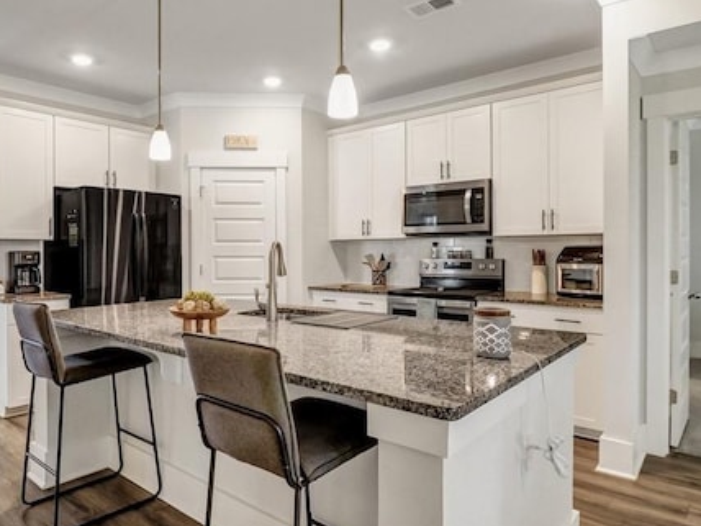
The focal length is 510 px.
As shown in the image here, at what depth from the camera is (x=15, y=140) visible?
3719 mm

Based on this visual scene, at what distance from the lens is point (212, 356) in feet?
4.43

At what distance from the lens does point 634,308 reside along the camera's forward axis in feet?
9.56

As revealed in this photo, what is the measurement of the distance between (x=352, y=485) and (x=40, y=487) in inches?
72.0

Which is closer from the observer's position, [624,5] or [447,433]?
[447,433]

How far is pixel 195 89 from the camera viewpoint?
14.3 feet

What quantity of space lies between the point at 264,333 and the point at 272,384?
811 millimetres

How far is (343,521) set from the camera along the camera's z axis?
1745 mm

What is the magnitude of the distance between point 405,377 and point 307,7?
2467mm

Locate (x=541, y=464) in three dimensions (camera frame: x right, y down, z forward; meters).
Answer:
(0.64, 0.68, 1.82)

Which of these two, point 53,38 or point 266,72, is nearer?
point 53,38

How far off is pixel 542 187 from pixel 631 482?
1.96m

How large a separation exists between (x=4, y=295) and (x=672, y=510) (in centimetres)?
436

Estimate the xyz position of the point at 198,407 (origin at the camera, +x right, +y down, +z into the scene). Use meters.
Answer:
(-0.44, 0.42, 1.46)

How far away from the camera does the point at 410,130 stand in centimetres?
445

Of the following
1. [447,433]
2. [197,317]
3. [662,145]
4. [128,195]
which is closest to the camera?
[447,433]

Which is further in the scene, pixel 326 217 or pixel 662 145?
pixel 326 217

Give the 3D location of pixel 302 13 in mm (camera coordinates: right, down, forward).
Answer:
(-301, -1511, 3086)

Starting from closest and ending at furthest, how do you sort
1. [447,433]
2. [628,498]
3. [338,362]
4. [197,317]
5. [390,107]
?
[447,433] → [338,362] → [197,317] → [628,498] → [390,107]

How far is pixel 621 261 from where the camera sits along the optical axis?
9.48 ft

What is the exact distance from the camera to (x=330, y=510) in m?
1.78

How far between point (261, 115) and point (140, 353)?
288cm

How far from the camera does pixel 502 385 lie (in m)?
1.32
